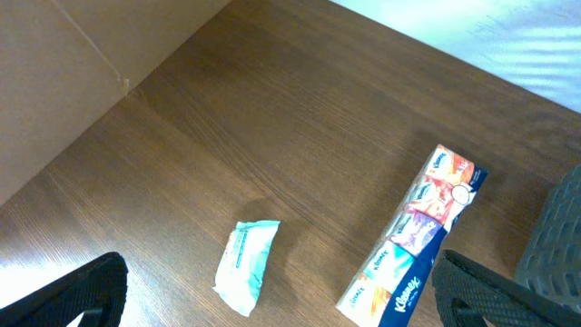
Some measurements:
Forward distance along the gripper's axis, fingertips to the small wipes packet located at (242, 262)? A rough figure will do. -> About 220 mm
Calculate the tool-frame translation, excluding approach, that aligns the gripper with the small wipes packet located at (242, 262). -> Left by 63 mm, then down by 215 mm
